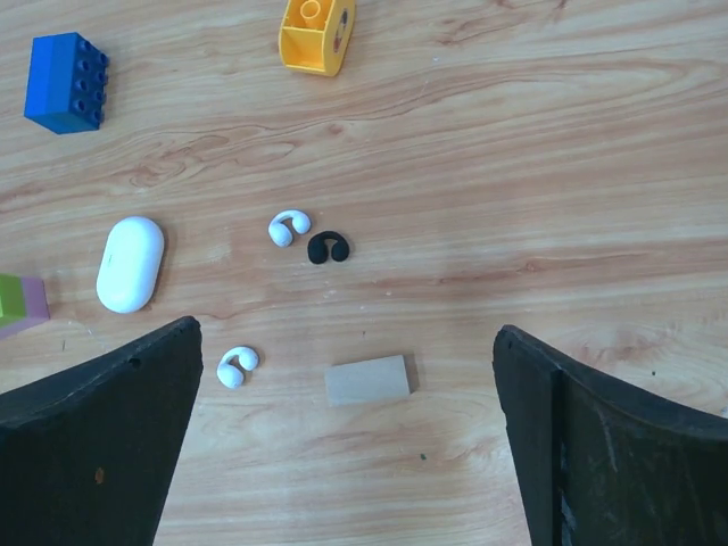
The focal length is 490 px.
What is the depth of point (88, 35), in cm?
39.6
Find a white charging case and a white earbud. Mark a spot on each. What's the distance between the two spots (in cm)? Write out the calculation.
White charging case: pixel (134, 241), depth ≈ 32.8 cm
White earbud: pixel (281, 238), depth ≈ 31.9 cm
Gap across the image ≈ 10.1 cm
Depth gap = 32.8 - 31.9 = 0.9 cm
Distance = √(gap across the image² + depth gap²) = √(10.1² + 0.9²) = 10.1 cm
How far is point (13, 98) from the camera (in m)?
0.402
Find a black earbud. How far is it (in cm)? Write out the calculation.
Position in the image: (319, 241)
Edge pixels: (307, 249), (348, 244)
Size in the image = √((348 - 307)² + (249 - 244)²) = 41 px
Physical size ≈ 2.7 cm
Distance from the camera = focal length × physical size / size in the image = 490 × 2.7 / 41 = 32.3 cm
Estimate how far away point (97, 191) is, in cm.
36.9
